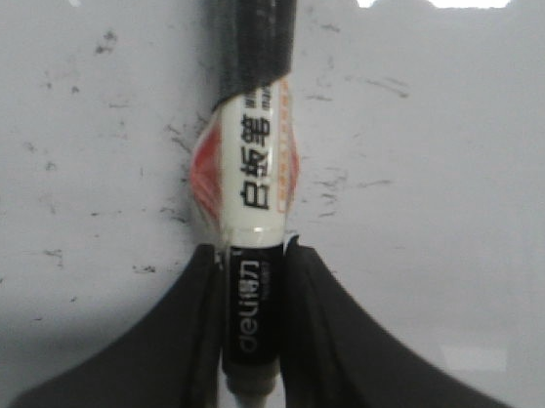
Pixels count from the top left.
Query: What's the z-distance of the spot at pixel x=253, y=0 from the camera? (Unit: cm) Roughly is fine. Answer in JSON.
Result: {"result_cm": 10}
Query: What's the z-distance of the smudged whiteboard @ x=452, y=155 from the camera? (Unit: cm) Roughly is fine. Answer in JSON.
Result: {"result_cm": 13}
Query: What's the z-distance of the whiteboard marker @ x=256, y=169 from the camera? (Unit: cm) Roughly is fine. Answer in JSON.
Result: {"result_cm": 11}
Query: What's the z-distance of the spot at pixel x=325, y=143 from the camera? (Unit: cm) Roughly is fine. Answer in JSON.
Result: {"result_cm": 13}
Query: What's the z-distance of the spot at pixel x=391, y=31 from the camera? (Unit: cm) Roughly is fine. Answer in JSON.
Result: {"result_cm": 12}
